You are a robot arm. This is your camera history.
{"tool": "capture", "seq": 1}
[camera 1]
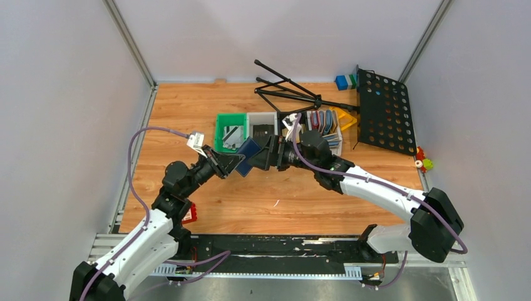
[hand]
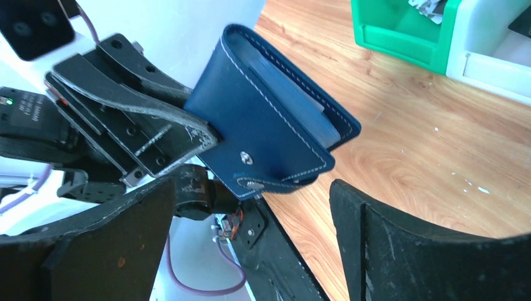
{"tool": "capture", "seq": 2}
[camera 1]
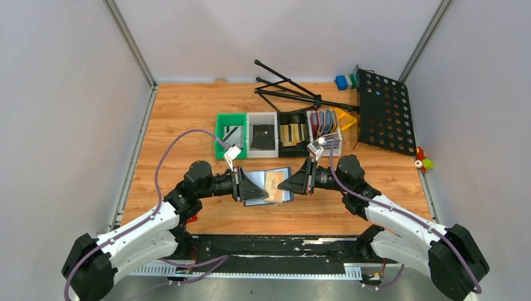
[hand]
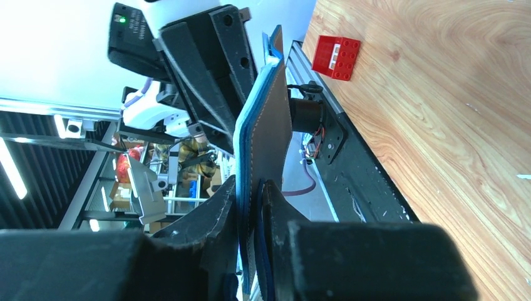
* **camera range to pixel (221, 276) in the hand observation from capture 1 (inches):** 21
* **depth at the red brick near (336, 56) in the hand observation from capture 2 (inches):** 17
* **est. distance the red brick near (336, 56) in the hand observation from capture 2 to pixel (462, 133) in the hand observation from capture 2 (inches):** 9
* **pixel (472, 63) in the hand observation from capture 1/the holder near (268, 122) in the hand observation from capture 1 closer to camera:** holder near (268, 122) in the hand observation from capture 1
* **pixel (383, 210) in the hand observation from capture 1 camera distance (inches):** 4
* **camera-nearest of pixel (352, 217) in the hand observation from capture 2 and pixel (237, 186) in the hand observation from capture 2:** pixel (237, 186) in the hand observation from capture 2
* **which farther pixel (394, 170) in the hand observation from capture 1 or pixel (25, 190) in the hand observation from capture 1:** pixel (25, 190) in the hand observation from capture 1
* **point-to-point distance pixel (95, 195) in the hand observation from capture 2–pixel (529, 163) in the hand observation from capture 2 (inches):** 202
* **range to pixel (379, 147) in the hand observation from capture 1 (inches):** 13
